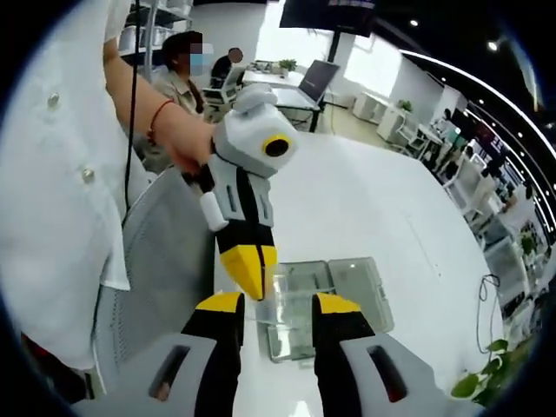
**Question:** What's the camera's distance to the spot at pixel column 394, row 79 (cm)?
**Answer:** 329.2 cm

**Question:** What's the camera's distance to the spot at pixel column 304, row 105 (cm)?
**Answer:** 72.6 cm

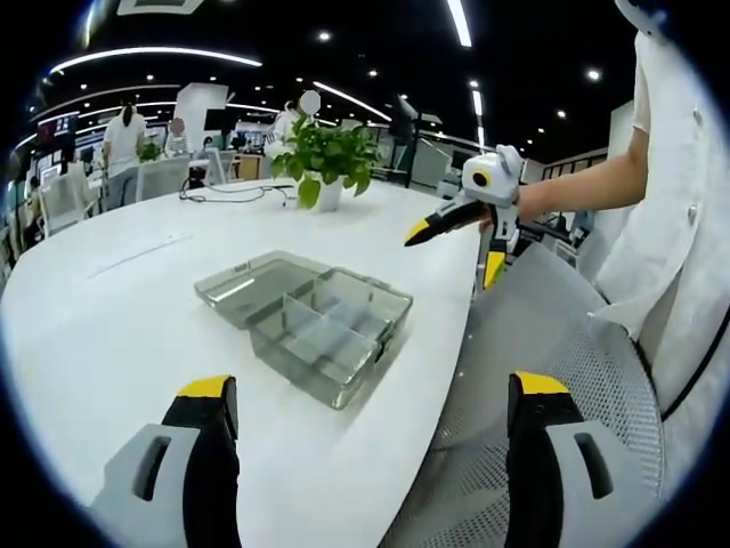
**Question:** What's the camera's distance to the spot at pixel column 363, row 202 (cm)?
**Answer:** 98.8 cm

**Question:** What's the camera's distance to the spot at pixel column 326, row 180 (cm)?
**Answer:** 67.7 cm

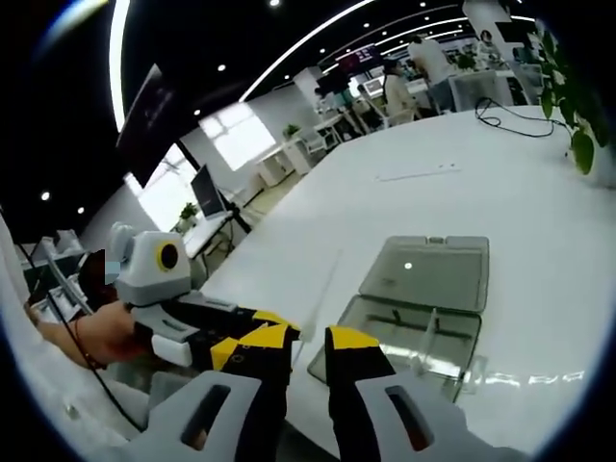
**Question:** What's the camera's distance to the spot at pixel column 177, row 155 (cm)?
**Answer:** 375.2 cm

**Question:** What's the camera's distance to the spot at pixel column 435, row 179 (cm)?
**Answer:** 39.6 cm

